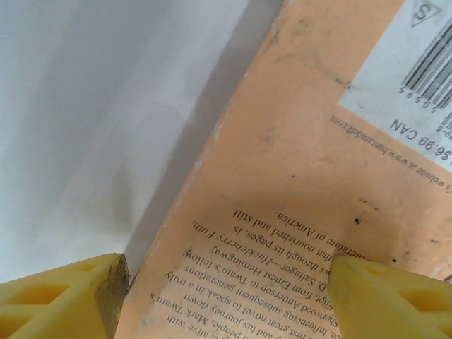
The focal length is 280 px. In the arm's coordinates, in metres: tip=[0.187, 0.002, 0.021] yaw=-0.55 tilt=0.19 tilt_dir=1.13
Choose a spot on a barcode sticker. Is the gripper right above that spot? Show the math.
Barcode sticker: at (400, 90)
Spot straight below the gripper: (228, 268)
Gap right in the image ≈ 0.048 m
Gap up in the image ≈ 0.059 m
Image right, in the arm's axes = (cos(yaw), sin(yaw)) = (cos(-0.55), sin(-0.55)) = (0.853, -0.523)
Image up, in the arm's axes = (-sin(yaw), cos(yaw)) = (0.523, 0.853)
Move = gap right × image right + gap up × image up = 0.048 × (0.853, -0.523) + 0.059 × (0.523, 0.853) = (0.072, 0.025) m
New position = tip + move = (0.187, 0.002) + (0.072, 0.025) = (0.259, 0.027) m
Distance to move = √(0.072² + 0.025²) = 0.076 m
Lined up (within 0.02 m)? 0.076 ≥ 0.02, so no
